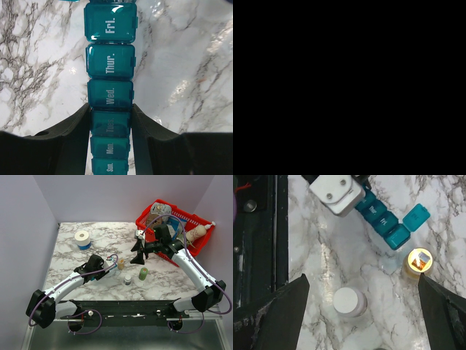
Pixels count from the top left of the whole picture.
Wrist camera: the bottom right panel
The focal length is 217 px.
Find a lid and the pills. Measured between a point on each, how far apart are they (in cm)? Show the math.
Lid: pixel (416, 217), depth ≈ 35.2 cm
Pills: pixel (419, 261), depth ≈ 32.0 cm
Difference in the image plane ≈ 7.0 cm
Depth difference = 35.2 - 32.0 = 3.2 cm
Total distance = √(difference in the image plane² + depth difference²) = √(7.0² + 3.2²) = 7.7 cm
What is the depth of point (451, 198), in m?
0.448
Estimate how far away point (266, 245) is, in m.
0.456
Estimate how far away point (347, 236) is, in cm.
44.4
